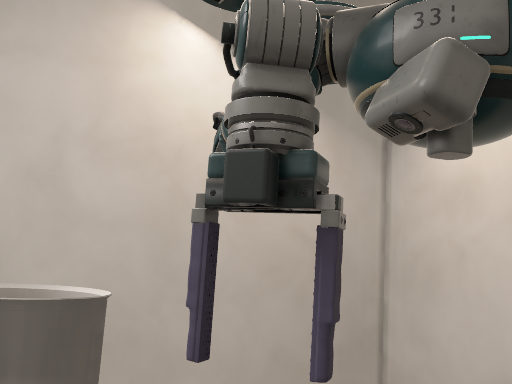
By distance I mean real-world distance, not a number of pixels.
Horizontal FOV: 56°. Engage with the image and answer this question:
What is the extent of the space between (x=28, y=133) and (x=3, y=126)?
10.2cm

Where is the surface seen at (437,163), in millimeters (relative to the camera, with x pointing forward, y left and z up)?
(2437, -918, 144)

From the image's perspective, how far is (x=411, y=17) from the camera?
0.57 m

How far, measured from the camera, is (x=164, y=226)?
90.59 inches

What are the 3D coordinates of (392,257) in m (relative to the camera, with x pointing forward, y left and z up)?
(2.685, -0.760, -0.365)

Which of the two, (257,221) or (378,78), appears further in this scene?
(257,221)

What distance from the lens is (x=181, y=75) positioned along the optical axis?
2419 mm

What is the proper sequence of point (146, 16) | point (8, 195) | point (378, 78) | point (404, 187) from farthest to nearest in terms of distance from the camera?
point (404, 187)
point (146, 16)
point (8, 195)
point (378, 78)

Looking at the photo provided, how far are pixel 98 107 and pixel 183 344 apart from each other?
3.873ft

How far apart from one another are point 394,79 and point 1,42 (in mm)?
2081

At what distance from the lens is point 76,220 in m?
2.16

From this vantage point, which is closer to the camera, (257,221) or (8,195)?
(8,195)

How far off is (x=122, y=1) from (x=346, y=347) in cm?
211.4

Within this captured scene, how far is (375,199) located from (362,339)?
0.78m

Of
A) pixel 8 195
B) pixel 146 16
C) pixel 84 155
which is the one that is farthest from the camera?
pixel 146 16

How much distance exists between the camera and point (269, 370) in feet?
7.93

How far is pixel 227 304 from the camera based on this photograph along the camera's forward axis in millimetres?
2374

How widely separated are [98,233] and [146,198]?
269 mm

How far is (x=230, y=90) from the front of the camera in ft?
8.23

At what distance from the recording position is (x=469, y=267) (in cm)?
217.6

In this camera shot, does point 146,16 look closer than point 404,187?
Yes

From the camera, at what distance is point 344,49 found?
0.67m

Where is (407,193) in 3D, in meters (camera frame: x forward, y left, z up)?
(2.626, -0.825, -0.008)
